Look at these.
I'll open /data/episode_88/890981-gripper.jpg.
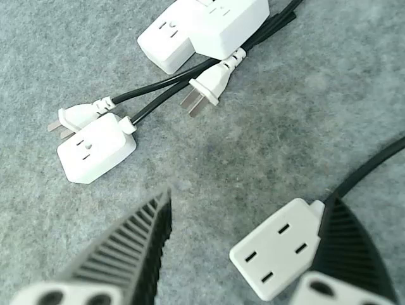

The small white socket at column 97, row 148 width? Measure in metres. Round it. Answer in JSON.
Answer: {"value_m": 0.03}
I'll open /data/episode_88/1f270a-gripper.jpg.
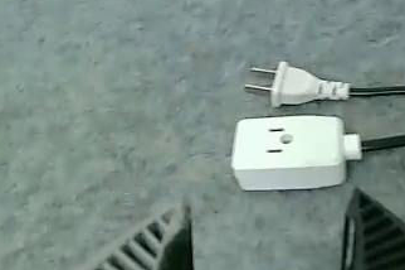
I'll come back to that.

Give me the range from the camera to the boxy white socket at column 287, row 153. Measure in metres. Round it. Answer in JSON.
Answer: {"value_m": 0.26}
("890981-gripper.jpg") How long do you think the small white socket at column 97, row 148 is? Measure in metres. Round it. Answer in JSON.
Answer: {"value_m": 0.06}
